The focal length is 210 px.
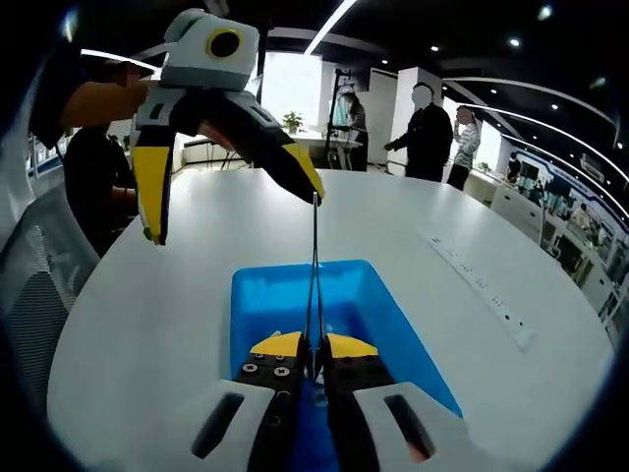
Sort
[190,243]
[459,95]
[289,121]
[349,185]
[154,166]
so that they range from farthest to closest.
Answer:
[459,95] → [289,121] → [349,185] → [190,243] → [154,166]

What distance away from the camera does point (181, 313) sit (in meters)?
0.171

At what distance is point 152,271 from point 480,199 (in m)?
3.519

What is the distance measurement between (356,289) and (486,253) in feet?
1.143

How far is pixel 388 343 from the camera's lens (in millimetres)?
145

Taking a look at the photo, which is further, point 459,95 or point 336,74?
point 459,95

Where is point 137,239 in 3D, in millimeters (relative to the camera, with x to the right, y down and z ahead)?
(-307, -2, 261)

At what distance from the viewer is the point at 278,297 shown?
181 mm

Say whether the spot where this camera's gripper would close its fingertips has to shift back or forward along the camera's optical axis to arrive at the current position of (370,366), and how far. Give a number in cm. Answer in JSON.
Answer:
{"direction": "back", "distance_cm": 5.3}

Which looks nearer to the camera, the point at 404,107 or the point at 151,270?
the point at 151,270

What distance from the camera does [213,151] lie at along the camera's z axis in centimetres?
362.3

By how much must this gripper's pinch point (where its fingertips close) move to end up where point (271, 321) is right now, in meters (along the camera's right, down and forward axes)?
(-0.045, 0.013, 0.056)

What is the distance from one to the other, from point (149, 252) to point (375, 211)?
1.409ft

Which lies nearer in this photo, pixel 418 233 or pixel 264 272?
pixel 264 272

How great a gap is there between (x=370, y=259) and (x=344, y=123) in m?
1.719

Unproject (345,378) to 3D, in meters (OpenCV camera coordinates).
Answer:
(0.011, 0.052, 0.066)

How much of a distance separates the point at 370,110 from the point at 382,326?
15.289 feet

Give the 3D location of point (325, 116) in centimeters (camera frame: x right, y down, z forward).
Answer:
(21.6, -255.4, 373.6)

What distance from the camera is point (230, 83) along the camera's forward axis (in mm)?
125

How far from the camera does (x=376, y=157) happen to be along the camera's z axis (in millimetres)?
4199

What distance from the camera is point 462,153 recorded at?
161.7cm

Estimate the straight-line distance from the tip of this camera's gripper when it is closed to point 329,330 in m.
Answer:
0.059

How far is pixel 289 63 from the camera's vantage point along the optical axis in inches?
119.18

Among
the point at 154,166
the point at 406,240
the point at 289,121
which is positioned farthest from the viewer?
the point at 289,121

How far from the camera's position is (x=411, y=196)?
573 mm

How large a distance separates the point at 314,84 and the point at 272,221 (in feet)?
14.325

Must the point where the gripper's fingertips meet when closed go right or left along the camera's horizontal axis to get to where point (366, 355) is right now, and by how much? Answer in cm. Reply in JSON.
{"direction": "right", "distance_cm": 1.9}
